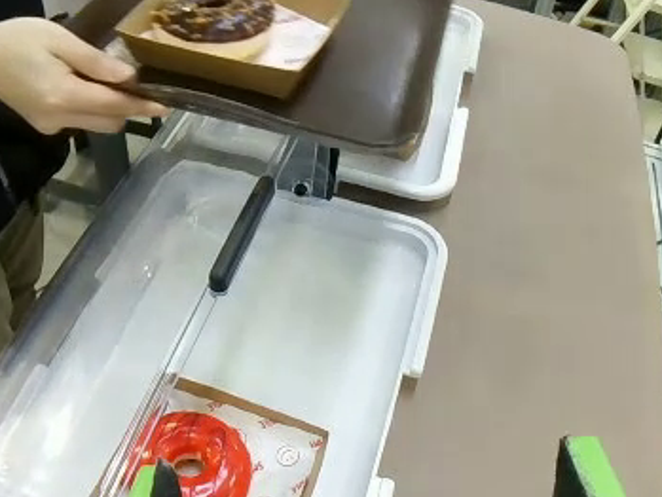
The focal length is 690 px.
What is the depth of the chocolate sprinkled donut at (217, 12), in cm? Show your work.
Real size ≈ 9.7 cm
Edge pixels: (156, 12), (274, 12)
Size in the image = 274 - 156 = 118 px
Depth = focal length * real size / size in the image = 690 * 9.7 / 118 = 56.7 cm
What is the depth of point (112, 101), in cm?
45.9
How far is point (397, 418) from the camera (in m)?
0.560
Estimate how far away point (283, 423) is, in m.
0.520
